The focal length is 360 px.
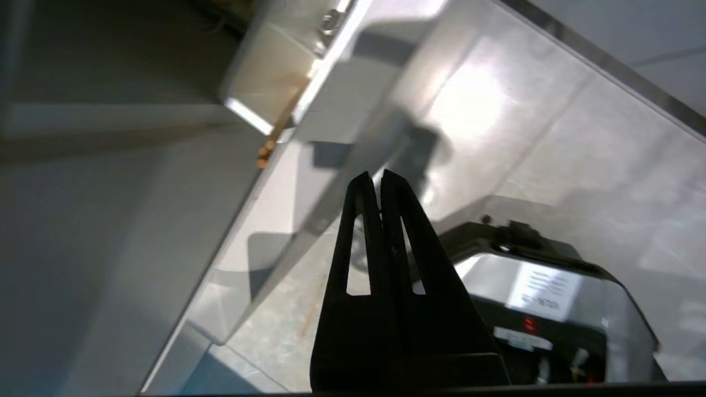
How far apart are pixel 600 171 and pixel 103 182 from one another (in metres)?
0.899

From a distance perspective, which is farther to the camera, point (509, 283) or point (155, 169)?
point (509, 283)

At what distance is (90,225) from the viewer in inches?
10.23

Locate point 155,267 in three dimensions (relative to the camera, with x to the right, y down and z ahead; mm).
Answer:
(-218, 71, 398)

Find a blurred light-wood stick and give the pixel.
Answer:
(275, 132)

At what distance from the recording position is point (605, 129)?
0.761m

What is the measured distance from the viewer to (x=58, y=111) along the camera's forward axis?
0.601ft

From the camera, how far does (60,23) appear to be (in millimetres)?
160

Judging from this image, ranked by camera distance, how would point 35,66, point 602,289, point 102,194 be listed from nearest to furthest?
1. point 35,66
2. point 102,194
3. point 602,289

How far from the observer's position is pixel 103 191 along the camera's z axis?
25.0 cm

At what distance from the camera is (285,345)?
111.8cm

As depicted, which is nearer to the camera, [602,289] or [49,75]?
[49,75]

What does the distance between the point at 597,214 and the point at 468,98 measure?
0.392m

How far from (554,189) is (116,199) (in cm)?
83.9

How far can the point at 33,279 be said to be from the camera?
0.241 m

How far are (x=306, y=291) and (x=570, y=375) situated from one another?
0.669 meters

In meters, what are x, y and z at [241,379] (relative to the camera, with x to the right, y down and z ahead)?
(-0.371, 0.596, 1.206)

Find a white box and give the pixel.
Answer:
(269, 71)

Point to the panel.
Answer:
(324, 193)

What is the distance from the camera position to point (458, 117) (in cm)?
82.1
